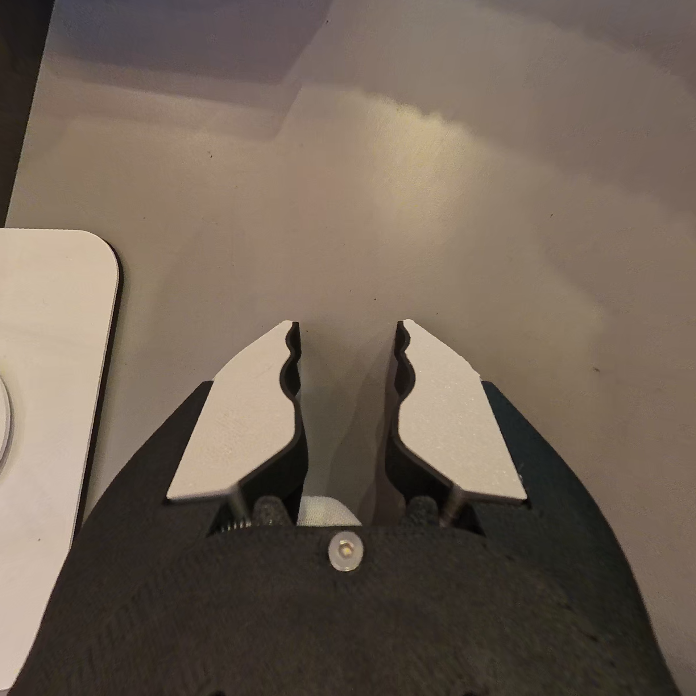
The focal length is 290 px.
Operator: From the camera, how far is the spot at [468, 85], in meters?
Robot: Depth: 0.16 meters.
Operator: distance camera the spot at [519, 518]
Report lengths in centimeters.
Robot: Maybe 6 centimeters.
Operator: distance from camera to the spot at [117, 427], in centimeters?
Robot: 15 centimeters, roughly.
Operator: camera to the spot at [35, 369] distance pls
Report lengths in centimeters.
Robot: The spot at [35, 369] sits about 15 centimeters away.
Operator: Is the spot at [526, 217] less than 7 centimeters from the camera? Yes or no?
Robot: No
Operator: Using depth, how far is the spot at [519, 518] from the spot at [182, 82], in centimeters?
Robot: Estimated: 26 centimeters.
